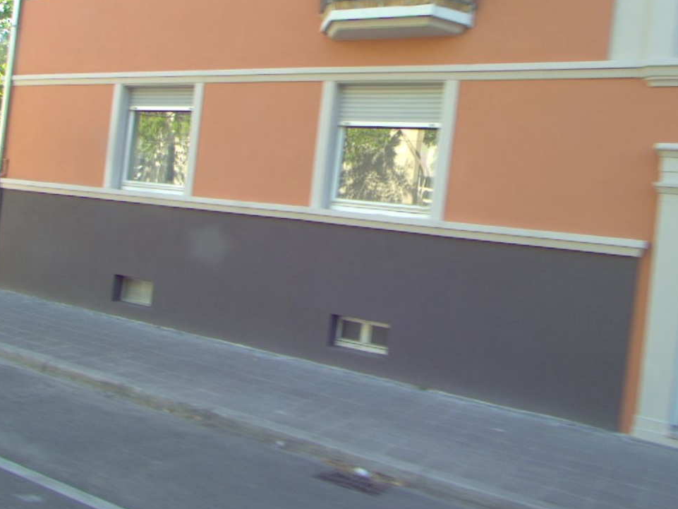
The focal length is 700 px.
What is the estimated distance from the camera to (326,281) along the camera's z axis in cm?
852

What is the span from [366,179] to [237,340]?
3120mm

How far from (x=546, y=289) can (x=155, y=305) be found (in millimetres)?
5305

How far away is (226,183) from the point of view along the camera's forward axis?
929 centimetres

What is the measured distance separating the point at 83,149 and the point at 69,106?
2.48ft

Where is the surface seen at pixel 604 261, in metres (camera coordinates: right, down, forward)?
(2.62, 0.07, 7.09)

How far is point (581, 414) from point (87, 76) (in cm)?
829

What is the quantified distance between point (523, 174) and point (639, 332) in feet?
6.23

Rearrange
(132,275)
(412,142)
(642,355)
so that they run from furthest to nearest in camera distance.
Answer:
(412,142), (132,275), (642,355)

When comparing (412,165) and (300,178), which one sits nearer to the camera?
(300,178)

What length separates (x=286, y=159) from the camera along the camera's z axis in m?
8.87

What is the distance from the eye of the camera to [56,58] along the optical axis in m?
11.0

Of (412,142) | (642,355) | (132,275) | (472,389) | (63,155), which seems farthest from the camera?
(412,142)

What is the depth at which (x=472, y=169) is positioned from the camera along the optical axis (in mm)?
7754

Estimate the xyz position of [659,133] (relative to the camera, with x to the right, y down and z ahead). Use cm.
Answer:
(307, -112, 695)

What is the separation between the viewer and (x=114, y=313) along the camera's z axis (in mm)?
10055

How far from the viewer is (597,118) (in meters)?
7.21

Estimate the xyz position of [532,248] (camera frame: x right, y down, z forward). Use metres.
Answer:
(1.99, -0.06, 7.39)

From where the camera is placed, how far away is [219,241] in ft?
30.3

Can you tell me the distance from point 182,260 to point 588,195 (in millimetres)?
5259

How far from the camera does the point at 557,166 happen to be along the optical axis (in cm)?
733

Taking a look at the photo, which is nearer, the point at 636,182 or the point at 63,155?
the point at 636,182

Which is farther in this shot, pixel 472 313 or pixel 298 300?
pixel 298 300
